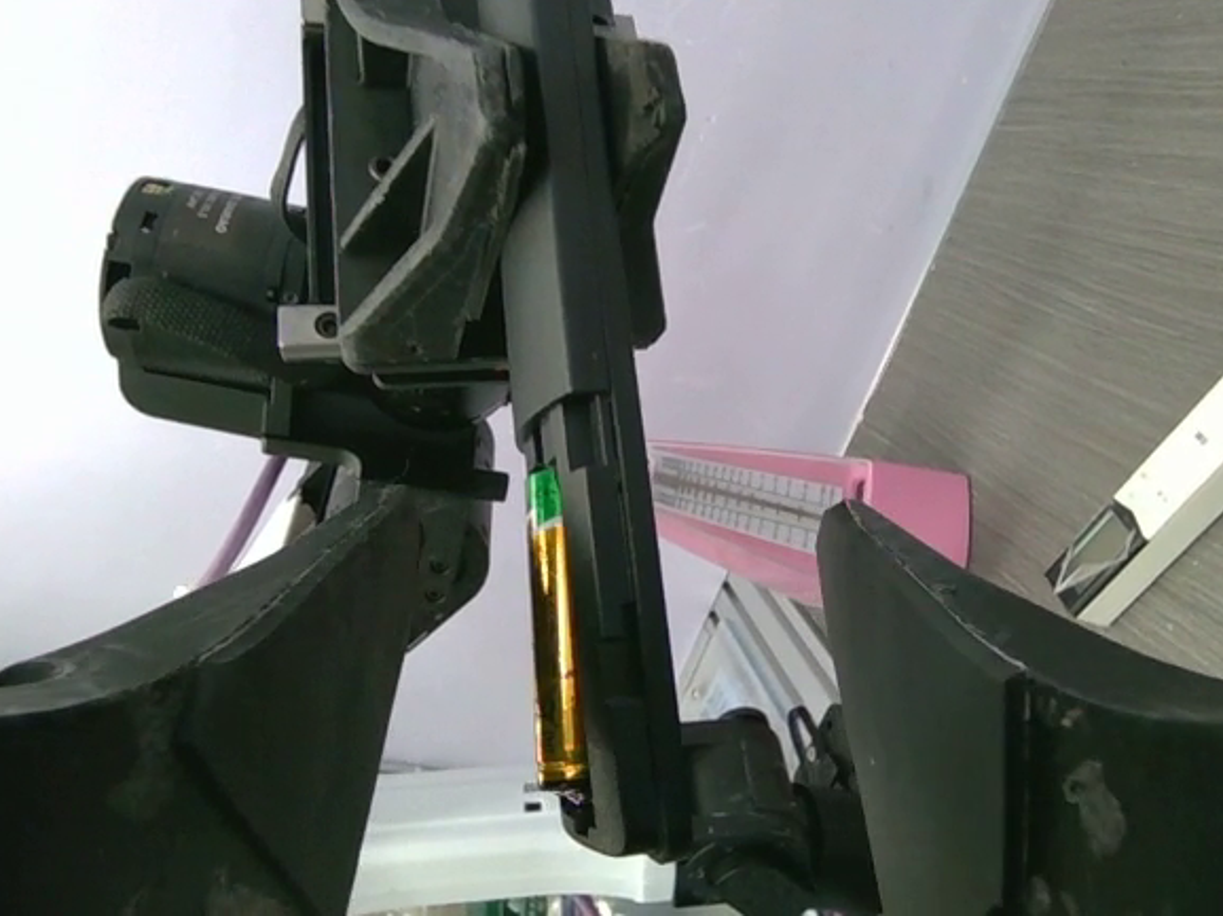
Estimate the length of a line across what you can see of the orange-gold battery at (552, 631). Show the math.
True span ≈ 4.3 cm
Opposite edges: (540, 466), (565, 787)
Span in the image = sqrt((565 - 540)^2 + (787 - 466)^2) = 322 px
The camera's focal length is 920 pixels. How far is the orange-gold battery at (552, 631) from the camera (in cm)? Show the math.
Depth = focal length * true span / span in the image = 920 * 4.3 / 322 = 12.3 cm
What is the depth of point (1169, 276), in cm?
44.9
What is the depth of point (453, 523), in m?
0.309
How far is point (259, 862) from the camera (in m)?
0.087
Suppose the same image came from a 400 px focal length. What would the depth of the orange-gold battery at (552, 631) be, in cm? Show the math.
Depth = focal length * true span / span in the image = 400 * 4.3 / 322 = 5.3 cm
